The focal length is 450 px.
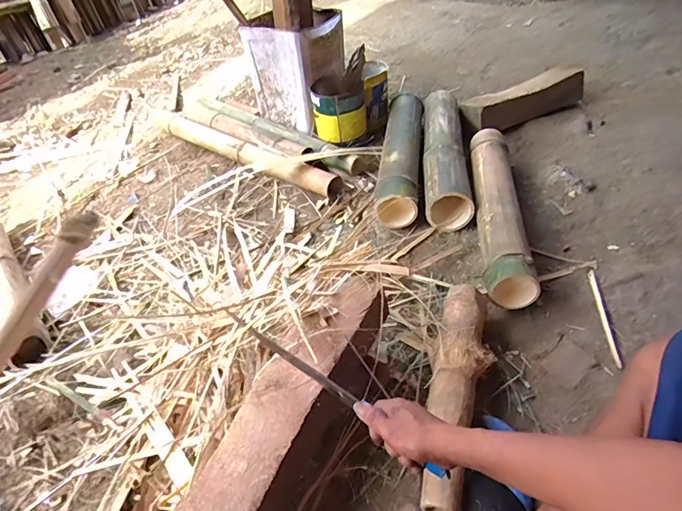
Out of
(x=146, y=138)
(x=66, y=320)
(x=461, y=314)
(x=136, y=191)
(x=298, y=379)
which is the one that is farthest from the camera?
(x=146, y=138)

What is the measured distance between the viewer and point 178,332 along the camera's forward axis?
0.927 meters

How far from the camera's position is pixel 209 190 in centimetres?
145.3

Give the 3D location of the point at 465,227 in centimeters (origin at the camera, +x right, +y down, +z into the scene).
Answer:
(33.3, -7.4, 119.3)

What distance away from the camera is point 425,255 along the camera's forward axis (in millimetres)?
1143

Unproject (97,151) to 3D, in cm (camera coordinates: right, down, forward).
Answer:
(-99.2, -42.1, 182.4)

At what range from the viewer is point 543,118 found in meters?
1.621

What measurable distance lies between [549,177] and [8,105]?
249.0 cm

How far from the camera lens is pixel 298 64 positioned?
58.15 inches

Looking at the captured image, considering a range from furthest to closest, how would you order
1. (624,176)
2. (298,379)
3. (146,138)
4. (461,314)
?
(146,138) > (624,176) > (461,314) > (298,379)

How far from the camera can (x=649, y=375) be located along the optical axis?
48.2cm

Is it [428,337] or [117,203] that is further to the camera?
[117,203]

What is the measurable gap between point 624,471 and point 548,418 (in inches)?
19.32

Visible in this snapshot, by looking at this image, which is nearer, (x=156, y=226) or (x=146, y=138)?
(x=156, y=226)

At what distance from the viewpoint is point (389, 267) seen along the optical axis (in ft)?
3.526

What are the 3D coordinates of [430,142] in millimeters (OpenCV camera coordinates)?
(272, -345, 1365)

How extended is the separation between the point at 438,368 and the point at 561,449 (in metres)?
0.412

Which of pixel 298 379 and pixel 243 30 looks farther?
pixel 243 30

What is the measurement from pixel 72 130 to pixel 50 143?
123 mm

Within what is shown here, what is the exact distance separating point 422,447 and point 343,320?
29.2 cm

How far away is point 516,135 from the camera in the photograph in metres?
1.560

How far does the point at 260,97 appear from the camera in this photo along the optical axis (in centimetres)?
169.6

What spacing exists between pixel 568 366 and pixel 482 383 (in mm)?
179
